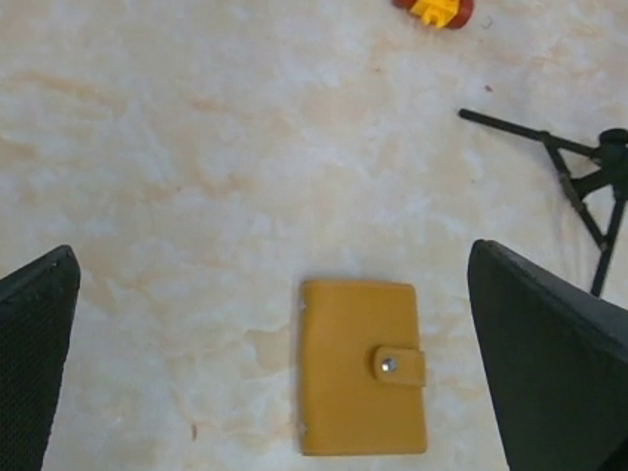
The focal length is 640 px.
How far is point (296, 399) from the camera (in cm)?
39.4
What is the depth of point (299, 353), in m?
0.395
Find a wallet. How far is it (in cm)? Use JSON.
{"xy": [362, 359], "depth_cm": 39.4}
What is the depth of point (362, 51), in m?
0.498
